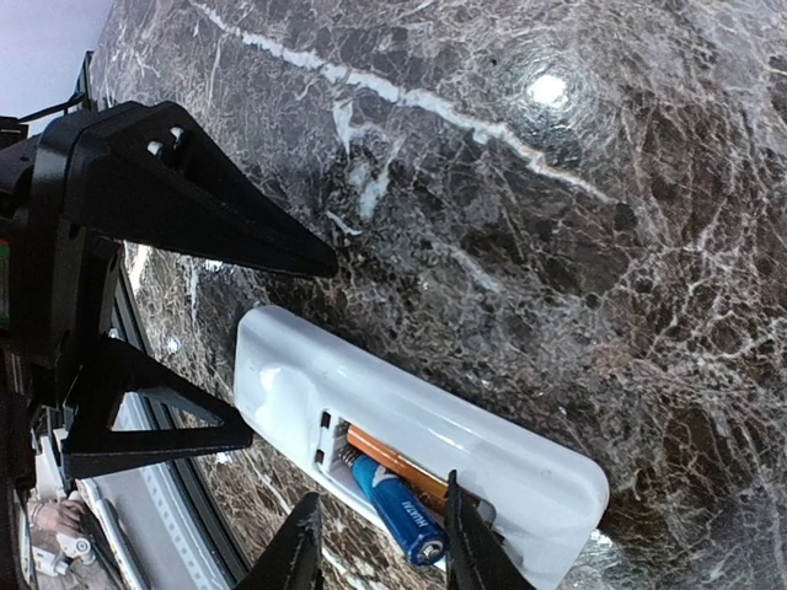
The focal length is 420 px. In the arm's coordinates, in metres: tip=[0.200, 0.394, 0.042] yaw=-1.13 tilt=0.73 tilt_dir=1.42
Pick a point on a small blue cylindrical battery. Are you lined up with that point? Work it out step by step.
Small blue cylindrical battery: pixel (422, 540)
Spot straight below the gripper: (394, 502)
Error right in the image: about 0.011 m
Error up in the image: about -0.004 m
Image right, in the arm's axes = (cos(yaw), sin(yaw)) = (cos(-1.13), sin(-1.13)) = (0.427, -0.904)
Image up, in the arm's axes = (-sin(yaw), cos(yaw)) = (0.904, 0.427)
Move = error right * image right + error up * image up = 0.011 * (0.427, -0.904) + (-0.004) * (0.904, 0.427) = (0.001, -0.012) m
New position = tip + move = (0.200, 0.394) + (0.001, -0.012) = (0.201, 0.382) m
Distance to move = sqrt(0.001^2 + (-0.012)^2) = 0.012 m
Lined up (within 0.02 m)? 0.012 < 0.02, so yes
